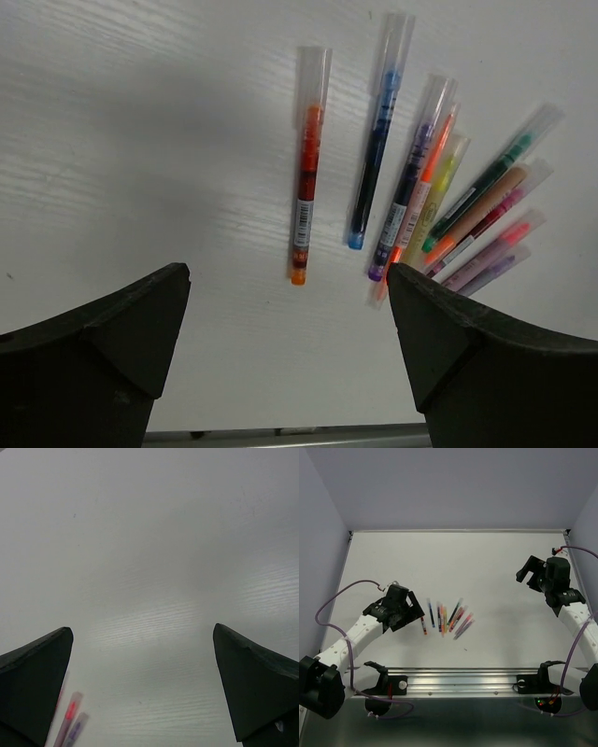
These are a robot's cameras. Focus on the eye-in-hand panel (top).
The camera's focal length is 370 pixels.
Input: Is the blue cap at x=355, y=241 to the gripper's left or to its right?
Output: right
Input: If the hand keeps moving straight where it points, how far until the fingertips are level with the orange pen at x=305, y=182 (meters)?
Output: about 0.073 m
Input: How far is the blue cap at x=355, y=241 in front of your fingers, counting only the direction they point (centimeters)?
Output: about 6.5 cm
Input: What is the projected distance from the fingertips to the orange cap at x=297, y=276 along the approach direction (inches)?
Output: about 1.7 in
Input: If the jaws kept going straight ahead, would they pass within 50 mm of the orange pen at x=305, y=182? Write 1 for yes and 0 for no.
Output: 1
